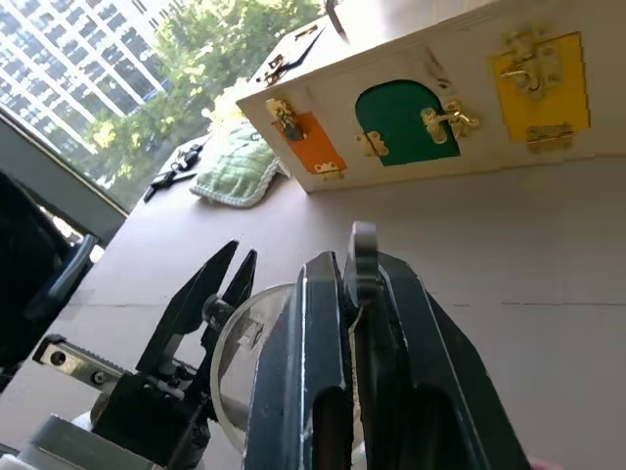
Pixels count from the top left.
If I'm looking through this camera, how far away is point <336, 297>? 7.4 centimetres
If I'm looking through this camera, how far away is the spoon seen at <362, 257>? 7.2 centimetres
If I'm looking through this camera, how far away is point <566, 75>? 21.6 centimetres
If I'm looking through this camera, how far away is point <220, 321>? 17.4 centimetres
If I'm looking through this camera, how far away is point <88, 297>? 62.8 centimetres
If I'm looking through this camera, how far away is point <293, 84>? 29.2 centimetres
